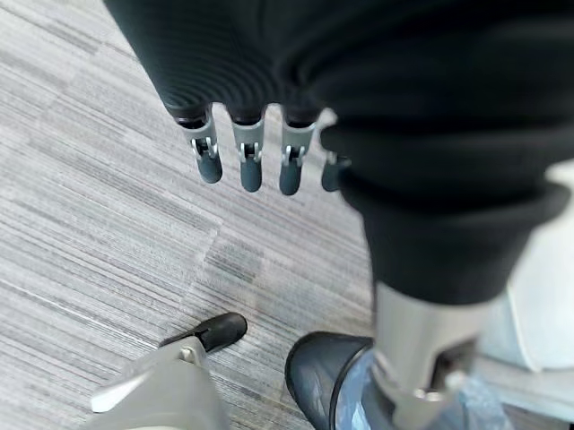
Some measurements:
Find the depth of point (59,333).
About 50 cm.
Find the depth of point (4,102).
About 54 cm.
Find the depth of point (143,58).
About 7 cm.
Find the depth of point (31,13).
About 58 cm.
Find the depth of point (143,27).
About 6 cm.
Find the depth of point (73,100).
About 57 cm.
